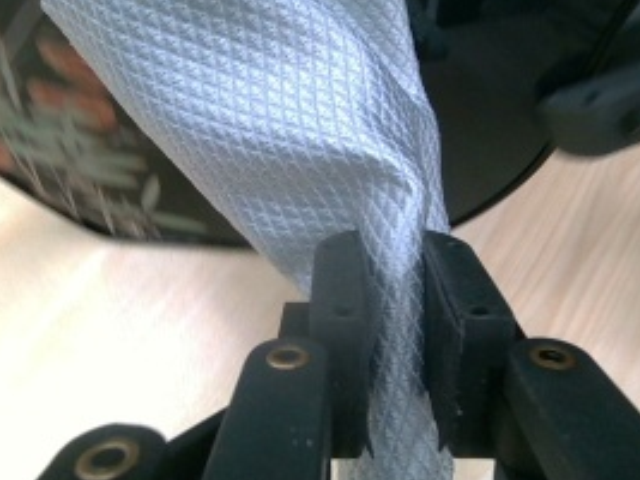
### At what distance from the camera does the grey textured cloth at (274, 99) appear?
around 9.0 centimeters

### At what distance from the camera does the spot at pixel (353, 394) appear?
around 7.7 centimeters

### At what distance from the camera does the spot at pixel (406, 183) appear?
around 9.2 centimeters

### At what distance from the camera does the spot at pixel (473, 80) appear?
around 13.2 centimeters

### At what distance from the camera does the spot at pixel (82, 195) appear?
around 17.3 centimeters

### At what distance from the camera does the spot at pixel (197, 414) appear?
around 18.6 centimeters

